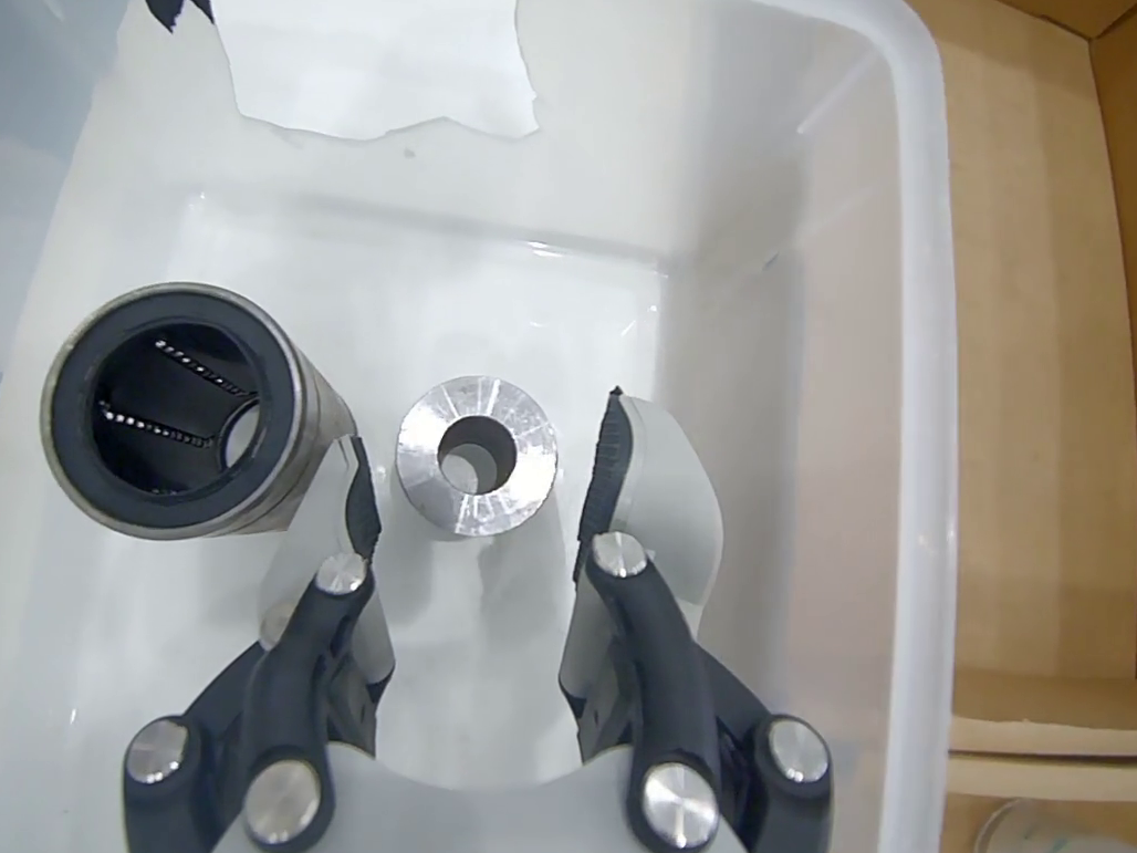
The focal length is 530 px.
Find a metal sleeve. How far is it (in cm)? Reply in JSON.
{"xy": [524, 454], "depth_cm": 12.6}
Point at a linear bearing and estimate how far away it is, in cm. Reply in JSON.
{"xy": [180, 414], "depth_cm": 13.7}
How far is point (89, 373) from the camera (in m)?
0.103
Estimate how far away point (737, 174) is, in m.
0.143
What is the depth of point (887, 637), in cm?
8.4
